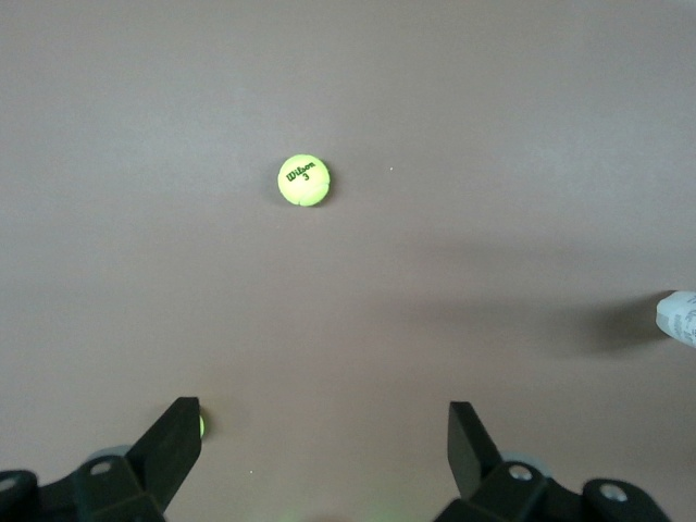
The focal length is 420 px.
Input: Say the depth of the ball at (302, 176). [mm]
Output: Somewhere near 542 millimetres.
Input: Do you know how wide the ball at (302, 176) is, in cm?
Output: Somewhere near 6.7 centimetres.
